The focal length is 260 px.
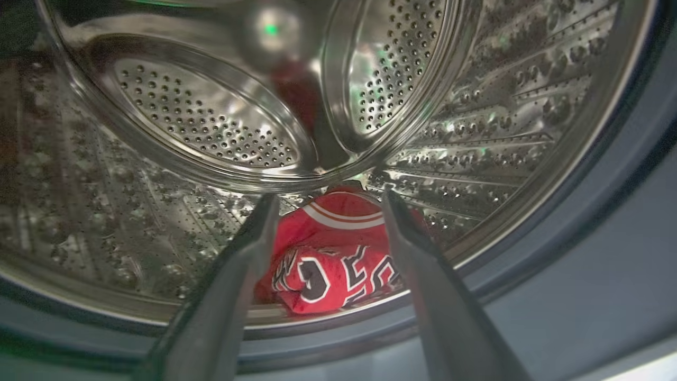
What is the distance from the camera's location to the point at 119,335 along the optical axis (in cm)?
14.7

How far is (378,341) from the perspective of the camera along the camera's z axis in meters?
0.210

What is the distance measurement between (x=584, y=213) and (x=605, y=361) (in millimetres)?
79

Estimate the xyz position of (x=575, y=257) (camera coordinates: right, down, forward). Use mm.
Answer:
(143, 44, 151)

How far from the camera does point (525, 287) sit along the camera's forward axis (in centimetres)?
17.1

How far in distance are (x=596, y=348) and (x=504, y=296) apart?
5.5 centimetres

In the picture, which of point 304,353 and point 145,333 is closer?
point 145,333

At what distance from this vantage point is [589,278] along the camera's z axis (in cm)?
14.2

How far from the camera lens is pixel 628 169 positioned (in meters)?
0.134

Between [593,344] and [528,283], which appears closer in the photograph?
[593,344]

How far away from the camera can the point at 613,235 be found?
135 mm

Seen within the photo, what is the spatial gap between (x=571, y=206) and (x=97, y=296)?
0.296 meters

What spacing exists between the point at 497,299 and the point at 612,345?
0.211 ft

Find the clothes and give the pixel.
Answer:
(327, 265)

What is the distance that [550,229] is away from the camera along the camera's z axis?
0.170 metres

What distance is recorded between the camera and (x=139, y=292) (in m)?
0.172

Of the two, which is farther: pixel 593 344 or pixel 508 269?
pixel 508 269

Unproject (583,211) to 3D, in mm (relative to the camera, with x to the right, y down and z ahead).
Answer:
(150, 16, 153)

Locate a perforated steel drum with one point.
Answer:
(211,116)
